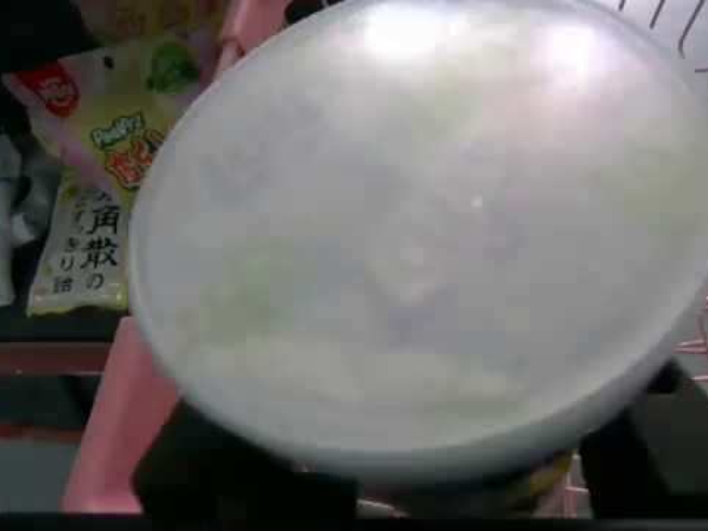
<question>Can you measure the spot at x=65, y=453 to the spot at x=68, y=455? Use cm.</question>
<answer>0.9</answer>
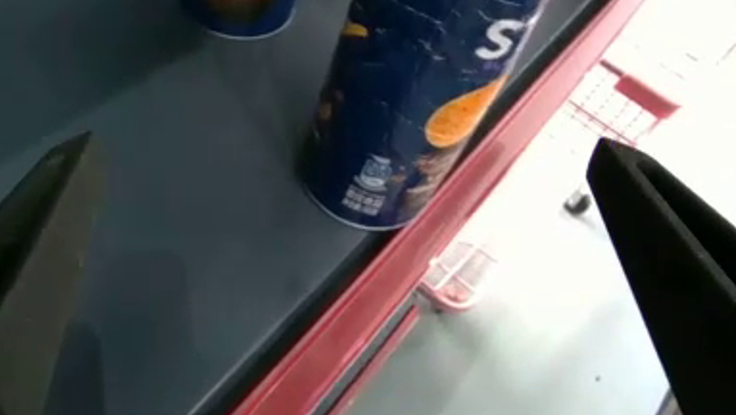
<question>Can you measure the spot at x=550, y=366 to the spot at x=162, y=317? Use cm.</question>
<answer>127.3</answer>
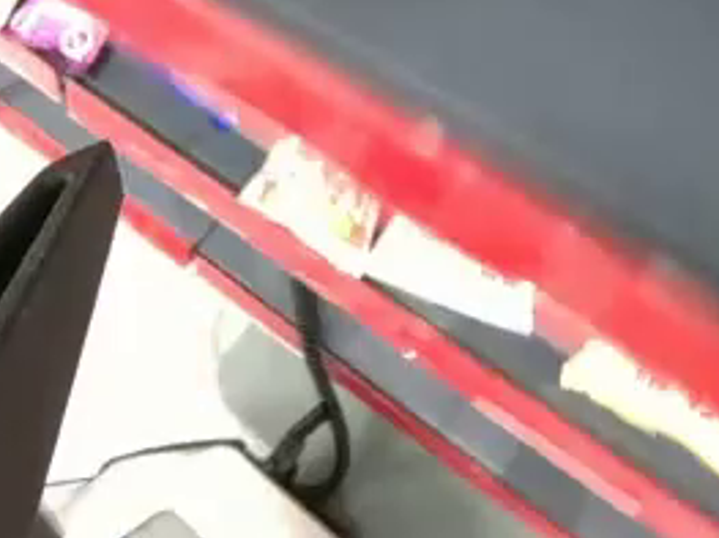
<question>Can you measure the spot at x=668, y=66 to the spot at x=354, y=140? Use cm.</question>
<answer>10.2</answer>
